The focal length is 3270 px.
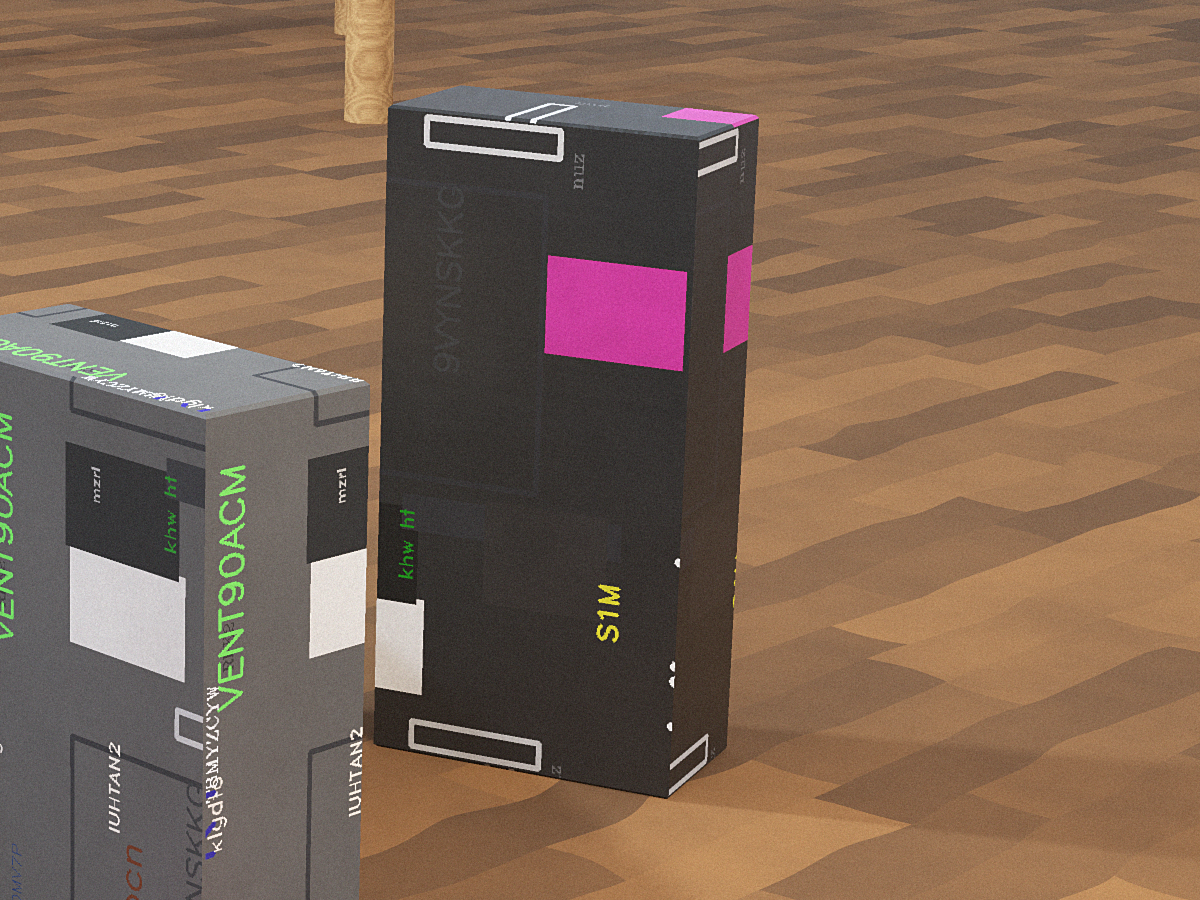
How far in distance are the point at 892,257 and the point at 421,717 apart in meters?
0.74

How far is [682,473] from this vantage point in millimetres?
822

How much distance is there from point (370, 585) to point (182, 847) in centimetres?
43.0

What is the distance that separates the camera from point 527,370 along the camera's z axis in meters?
0.83

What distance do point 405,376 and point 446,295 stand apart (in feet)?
0.08

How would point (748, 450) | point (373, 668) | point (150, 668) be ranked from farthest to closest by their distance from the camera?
1. point (748, 450)
2. point (373, 668)
3. point (150, 668)

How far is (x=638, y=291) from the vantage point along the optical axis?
32.12 inches

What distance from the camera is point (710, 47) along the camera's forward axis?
2265 millimetres

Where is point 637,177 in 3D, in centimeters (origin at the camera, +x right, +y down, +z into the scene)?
(0.9, -6.7, 80.9)

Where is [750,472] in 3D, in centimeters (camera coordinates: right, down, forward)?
(5.4, 0.8, 116.5)

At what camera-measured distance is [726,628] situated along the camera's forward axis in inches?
34.22

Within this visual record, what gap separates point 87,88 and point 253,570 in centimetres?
143.7

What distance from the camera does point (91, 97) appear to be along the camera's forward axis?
76.40 inches

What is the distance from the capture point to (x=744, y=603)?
39.88 inches

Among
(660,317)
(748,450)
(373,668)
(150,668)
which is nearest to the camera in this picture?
(150,668)

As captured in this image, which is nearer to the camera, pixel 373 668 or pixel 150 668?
pixel 150 668

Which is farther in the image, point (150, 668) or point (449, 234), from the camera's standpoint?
point (449, 234)

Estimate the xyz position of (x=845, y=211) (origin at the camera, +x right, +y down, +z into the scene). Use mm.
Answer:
(126, -122, 1674)

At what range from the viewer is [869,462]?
1186 millimetres

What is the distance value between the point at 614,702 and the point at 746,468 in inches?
13.20

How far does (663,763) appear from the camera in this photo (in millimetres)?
842

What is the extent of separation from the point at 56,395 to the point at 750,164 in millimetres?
290
